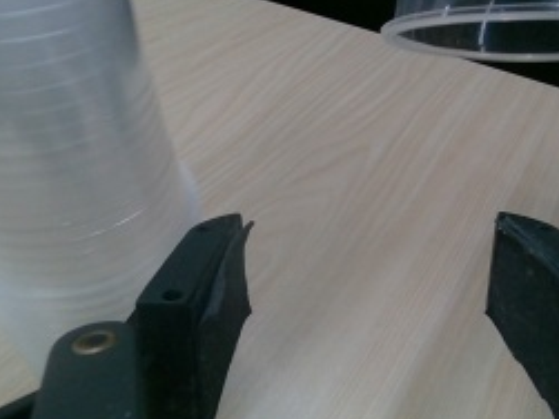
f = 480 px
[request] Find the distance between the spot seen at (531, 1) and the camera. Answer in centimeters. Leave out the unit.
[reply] 10.1
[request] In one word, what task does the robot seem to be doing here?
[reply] Stacking
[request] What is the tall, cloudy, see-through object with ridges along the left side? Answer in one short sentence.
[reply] It looks like a stack of plastic cups.
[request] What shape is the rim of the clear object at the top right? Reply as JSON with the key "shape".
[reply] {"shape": "round"}
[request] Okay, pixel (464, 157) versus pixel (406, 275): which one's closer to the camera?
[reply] pixel (406, 275)
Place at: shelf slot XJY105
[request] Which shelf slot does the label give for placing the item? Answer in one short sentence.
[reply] The label gives shelf slot XJY105.
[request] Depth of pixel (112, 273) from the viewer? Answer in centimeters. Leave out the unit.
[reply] 13.4
